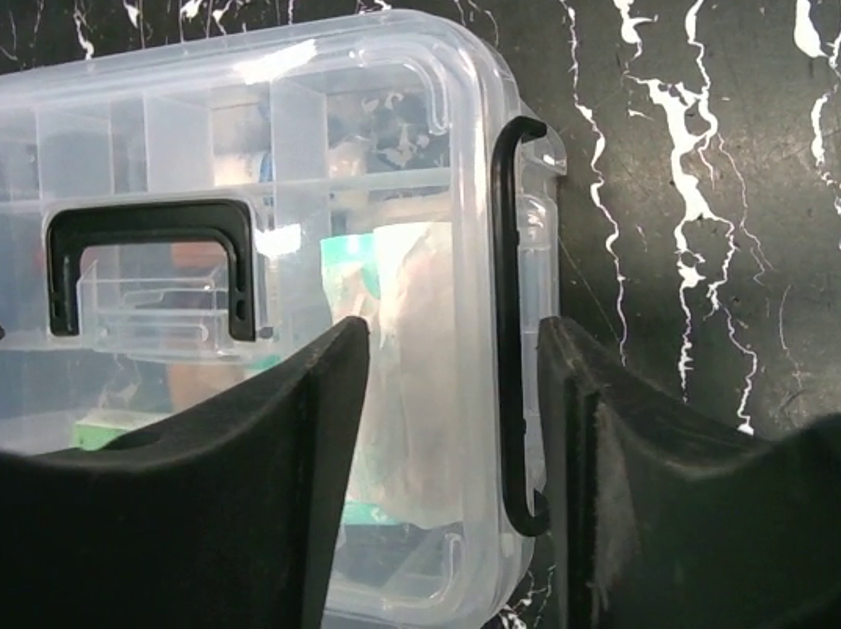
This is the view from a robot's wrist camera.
[request] in the photo, which way should the gripper shift sideways to get out of the way of the handle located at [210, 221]?
[reply] Right.
[request] Is the lid right of the claw?
[reply] No.
